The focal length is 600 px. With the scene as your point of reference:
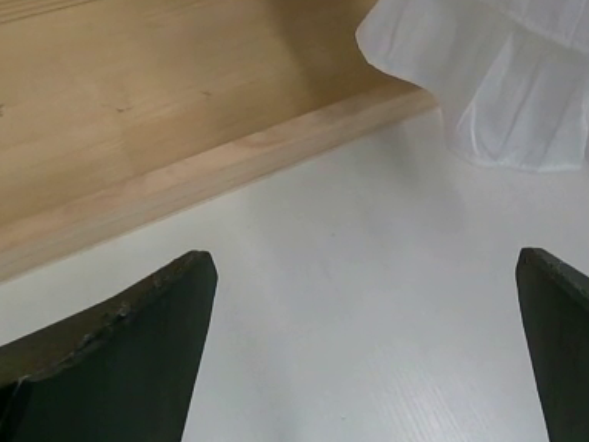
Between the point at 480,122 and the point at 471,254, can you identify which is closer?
the point at 480,122

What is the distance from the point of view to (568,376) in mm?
109

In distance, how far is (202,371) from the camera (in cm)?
45.5

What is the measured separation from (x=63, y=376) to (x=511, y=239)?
0.50 metres

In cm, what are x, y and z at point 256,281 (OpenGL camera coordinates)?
(-2.9, -4.7, -48.5)

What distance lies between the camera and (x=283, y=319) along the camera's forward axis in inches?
18.73

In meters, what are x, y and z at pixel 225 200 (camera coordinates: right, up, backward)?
(-0.056, 0.017, -0.508)

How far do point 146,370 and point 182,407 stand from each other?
0.93 inches

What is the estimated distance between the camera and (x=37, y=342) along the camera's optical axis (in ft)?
0.31

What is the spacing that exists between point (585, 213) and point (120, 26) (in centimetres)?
46.5

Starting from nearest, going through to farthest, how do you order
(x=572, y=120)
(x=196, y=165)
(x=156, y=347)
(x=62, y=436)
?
(x=62, y=436), (x=156, y=347), (x=572, y=120), (x=196, y=165)

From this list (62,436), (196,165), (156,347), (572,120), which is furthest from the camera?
(196,165)

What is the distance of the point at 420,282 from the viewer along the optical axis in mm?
501

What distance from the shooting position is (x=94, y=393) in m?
0.09

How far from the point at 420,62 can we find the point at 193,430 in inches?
11.61

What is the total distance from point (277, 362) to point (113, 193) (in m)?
0.17

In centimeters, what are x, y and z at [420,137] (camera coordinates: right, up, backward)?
(11.9, 7.9, -55.6)

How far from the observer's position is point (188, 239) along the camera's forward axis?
0.49 metres

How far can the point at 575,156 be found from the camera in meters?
0.31

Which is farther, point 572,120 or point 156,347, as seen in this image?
point 572,120

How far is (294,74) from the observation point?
56.1 centimetres

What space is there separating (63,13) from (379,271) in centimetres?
36.1

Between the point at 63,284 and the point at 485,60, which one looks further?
the point at 63,284
